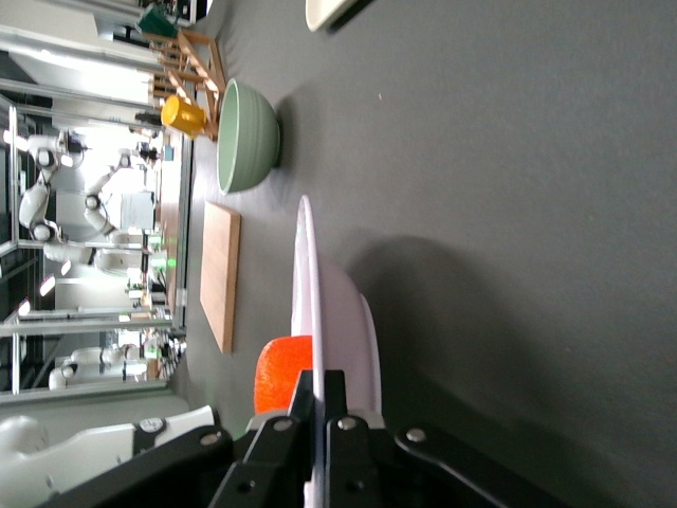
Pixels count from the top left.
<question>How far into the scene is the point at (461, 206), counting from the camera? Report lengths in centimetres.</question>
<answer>about 20.3 centimetres</answer>
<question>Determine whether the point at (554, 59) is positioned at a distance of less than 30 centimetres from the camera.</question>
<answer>yes</answer>
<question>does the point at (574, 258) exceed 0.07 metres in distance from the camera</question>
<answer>yes</answer>
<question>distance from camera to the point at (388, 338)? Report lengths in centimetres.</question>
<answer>about 25.5 centimetres</answer>
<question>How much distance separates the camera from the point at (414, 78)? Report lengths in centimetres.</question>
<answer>about 24.3 centimetres</answer>
